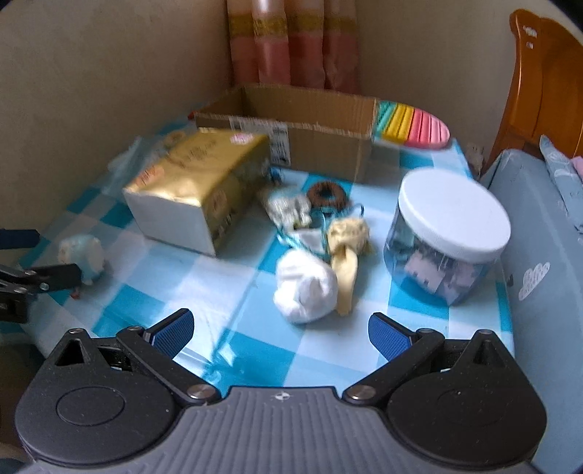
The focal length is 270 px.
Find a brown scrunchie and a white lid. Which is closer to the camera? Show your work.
Brown scrunchie: at (324, 193), depth: about 28.5 cm
White lid: at (452, 213), depth: about 16.8 cm
Depths: 16.8 < 28.5
Closer to the camera: white lid
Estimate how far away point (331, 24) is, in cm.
57.4
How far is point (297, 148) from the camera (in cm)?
30.0
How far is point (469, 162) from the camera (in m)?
0.974
